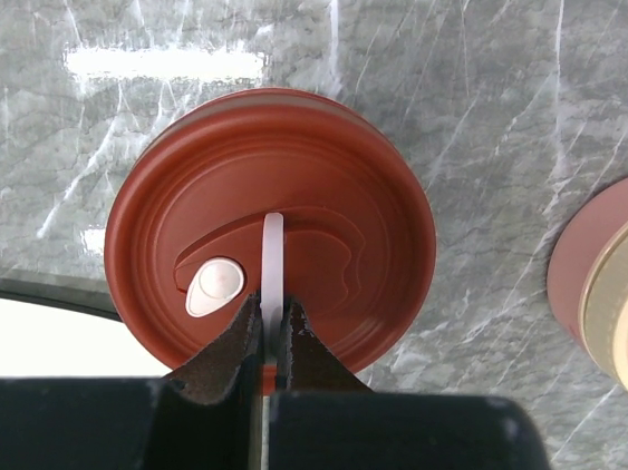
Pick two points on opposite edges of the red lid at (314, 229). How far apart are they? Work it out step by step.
Real size ≈ 10.5 cm
Edges: (109, 224), (434, 232)
Apparent size = √((434 - 109)² + (232 - 224)²) = 325 px
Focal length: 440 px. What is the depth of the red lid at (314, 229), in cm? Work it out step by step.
Distance = focal length · real size / apparent size = 440 · 10.5 / 325 = 14.2 cm
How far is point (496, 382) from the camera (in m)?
0.28
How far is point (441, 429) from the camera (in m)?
0.03
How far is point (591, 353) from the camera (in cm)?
22.2
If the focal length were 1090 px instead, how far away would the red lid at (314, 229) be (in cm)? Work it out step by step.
Distance = focal length · real size / apparent size = 1090 · 10.5 / 325 = 35.2 cm
